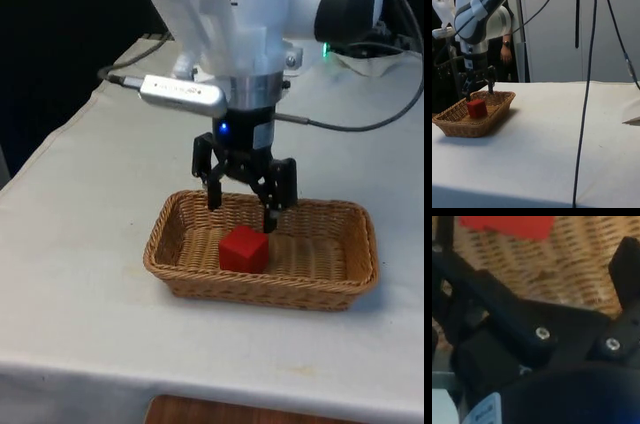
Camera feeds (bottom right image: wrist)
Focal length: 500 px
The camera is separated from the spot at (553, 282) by 33.2 centimeters.
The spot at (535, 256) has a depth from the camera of 33.1 centimeters.
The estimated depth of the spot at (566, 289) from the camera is 33.0 centimeters.
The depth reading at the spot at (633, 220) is 32.5 centimeters.
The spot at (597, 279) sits 33.0 centimeters from the camera.
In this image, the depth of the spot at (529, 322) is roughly 14.4 centimeters.
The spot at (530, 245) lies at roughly 32.6 centimeters from the camera.
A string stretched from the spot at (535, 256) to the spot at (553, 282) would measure 2.1 centimeters.
